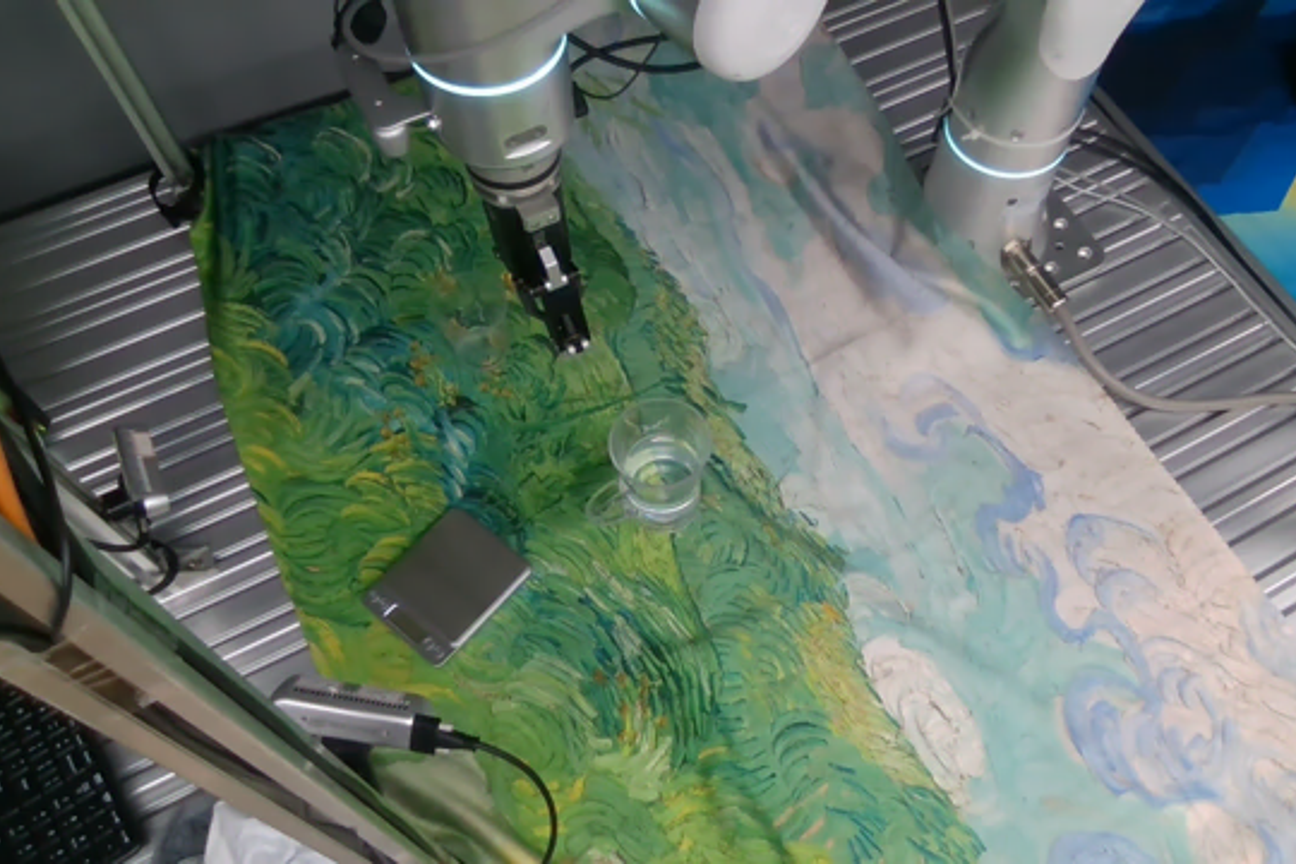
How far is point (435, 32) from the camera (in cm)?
63.9
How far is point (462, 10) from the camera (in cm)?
62.2
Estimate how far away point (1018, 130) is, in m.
1.027
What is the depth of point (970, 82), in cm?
102.5
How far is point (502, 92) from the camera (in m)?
0.685
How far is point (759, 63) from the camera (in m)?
0.650
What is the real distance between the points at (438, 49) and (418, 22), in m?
0.018
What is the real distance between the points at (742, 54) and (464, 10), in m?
0.158
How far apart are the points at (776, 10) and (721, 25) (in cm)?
3.4
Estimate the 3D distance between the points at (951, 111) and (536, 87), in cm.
52.3
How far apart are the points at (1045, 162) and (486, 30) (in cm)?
62.9
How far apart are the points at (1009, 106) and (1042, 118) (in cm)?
3.4
